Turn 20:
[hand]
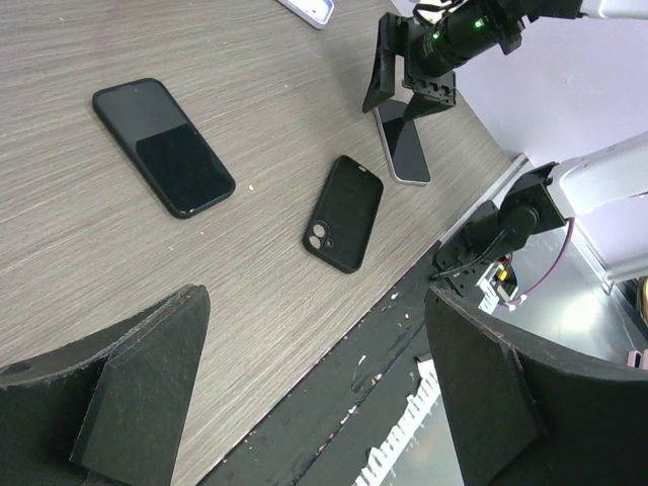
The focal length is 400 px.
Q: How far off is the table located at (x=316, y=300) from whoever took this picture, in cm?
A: 42.5
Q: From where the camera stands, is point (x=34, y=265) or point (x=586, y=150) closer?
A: point (x=34, y=265)
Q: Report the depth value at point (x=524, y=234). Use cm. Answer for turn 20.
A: 49.2
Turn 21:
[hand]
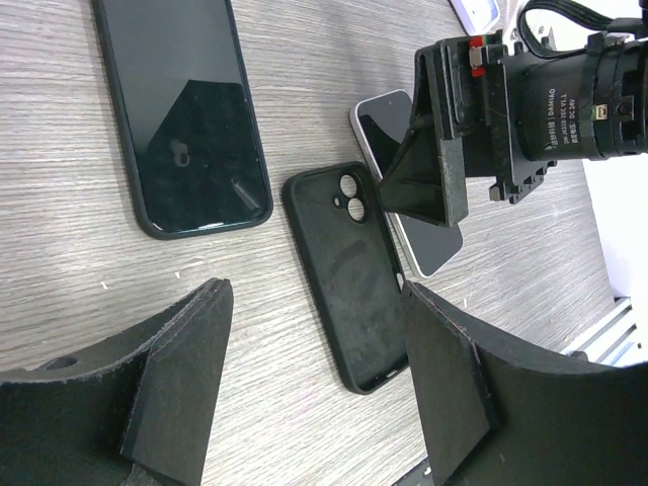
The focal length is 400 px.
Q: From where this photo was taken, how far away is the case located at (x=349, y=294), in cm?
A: 27.0
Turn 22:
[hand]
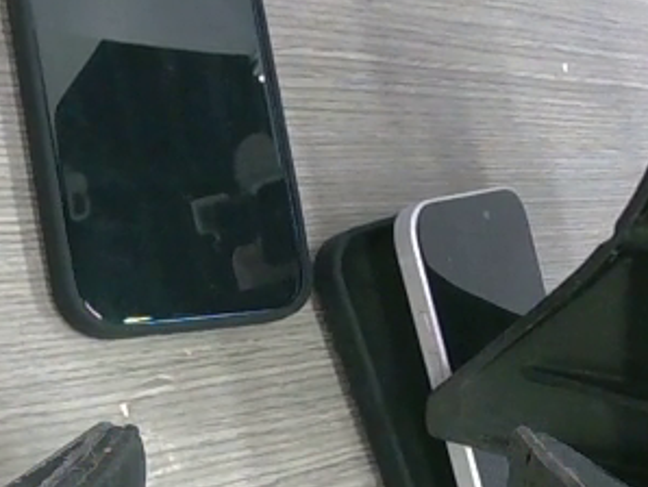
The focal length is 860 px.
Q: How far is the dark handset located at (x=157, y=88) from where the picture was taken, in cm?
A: 24.4
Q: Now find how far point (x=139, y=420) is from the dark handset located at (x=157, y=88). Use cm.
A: 9.2
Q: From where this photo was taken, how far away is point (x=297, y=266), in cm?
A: 25.3
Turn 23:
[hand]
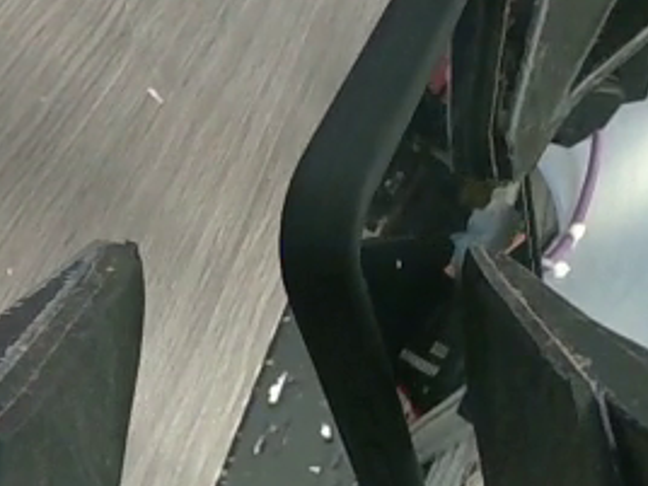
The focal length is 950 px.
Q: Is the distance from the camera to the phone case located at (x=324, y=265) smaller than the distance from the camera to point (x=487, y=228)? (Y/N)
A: Y
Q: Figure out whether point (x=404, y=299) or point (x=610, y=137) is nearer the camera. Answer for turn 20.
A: point (x=404, y=299)
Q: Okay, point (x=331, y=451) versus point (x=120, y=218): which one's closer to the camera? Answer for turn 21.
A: point (x=120, y=218)
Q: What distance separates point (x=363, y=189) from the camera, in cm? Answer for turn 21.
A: 29.2
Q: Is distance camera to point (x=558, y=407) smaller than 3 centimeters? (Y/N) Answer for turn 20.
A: N
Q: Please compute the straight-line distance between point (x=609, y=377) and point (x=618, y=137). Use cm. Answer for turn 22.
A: 21.3
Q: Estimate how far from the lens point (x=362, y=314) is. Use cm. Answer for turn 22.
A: 26.0
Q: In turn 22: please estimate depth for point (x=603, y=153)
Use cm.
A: 37.5
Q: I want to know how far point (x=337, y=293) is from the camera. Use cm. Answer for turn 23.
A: 12.3
